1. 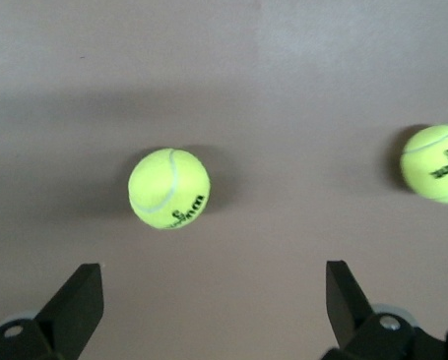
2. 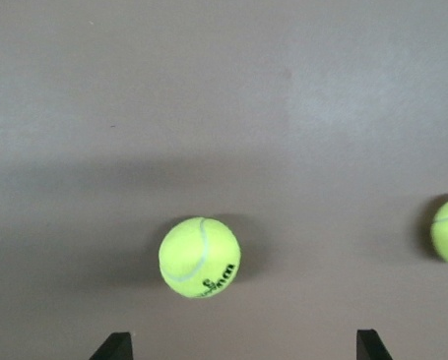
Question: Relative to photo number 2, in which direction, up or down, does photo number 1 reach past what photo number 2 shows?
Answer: down

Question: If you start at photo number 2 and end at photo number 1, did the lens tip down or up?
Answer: down

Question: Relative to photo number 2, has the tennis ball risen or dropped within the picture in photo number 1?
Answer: risen

